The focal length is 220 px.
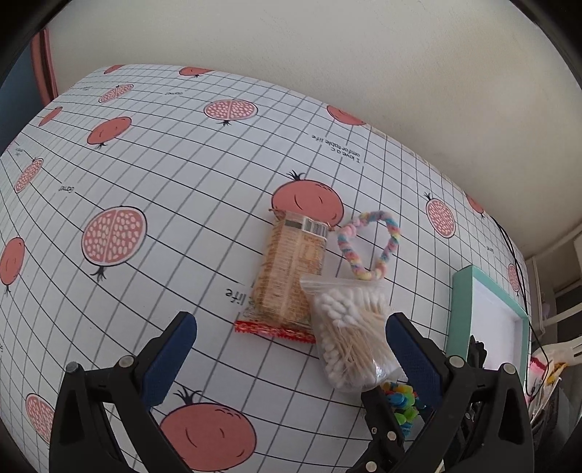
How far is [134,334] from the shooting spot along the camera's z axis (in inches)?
4.98

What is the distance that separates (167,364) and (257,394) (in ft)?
0.28

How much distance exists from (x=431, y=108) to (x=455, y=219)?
203 millimetres

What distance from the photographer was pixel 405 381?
0.509 feet

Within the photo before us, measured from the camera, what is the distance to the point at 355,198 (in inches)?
9.03

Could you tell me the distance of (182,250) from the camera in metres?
0.16

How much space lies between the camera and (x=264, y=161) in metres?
0.22

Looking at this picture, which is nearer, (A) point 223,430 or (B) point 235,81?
(A) point 223,430

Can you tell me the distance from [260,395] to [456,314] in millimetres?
212

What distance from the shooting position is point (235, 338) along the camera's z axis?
0.15m

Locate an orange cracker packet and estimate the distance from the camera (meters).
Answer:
(288, 276), 0.148 meters

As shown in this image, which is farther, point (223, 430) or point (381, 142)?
point (381, 142)

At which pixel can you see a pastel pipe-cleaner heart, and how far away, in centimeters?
(370, 243), 20.8 centimeters

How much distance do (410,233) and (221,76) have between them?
1.273ft

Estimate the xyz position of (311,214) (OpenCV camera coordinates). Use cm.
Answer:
(2.1, -3.3, 20.6)

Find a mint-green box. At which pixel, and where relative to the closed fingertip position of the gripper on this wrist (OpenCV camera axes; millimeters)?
[462, 312], offset (185, 32, 49)

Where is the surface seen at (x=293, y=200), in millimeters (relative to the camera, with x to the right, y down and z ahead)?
(4, -47, 208)

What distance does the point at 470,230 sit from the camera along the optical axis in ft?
0.90

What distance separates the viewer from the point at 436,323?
0.19m

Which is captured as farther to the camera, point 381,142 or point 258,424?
point 381,142
